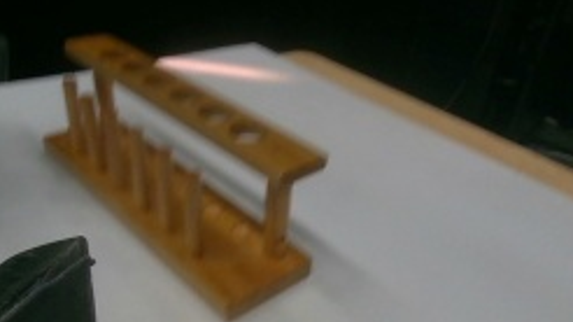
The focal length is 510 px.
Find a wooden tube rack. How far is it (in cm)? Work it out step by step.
Location: (224, 248)
Endpoints: (143, 236), (220, 98)
Span in pixels = √((220 - 143)² + (236 - 98)²) = 158 px
Real span ≈ 9.9 cm
Distance = focal length · real span / span in pixels = 510 · 9.9 / 158 = 32.0 cm
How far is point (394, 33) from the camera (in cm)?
154.6
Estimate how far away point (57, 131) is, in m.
0.446
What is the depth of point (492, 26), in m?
1.405
